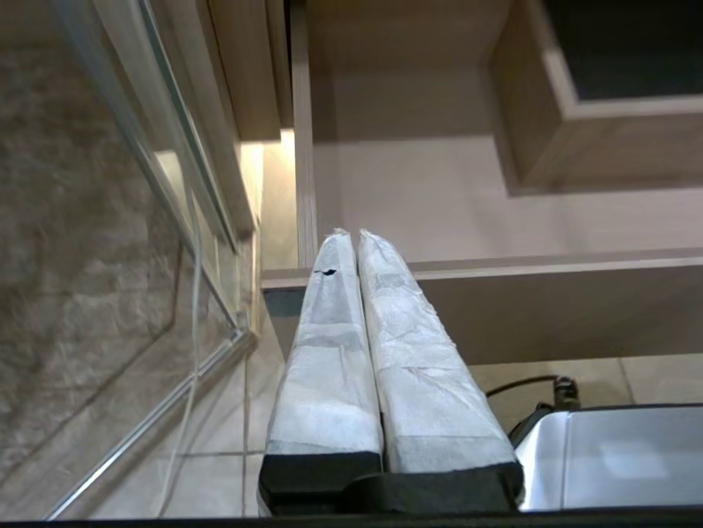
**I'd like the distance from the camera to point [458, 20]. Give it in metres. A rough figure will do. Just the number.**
0.57

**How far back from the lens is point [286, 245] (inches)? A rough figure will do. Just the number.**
30

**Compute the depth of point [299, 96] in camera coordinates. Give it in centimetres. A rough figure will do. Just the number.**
47

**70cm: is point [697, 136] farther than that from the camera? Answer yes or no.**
No.

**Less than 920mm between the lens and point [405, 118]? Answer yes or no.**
Yes.

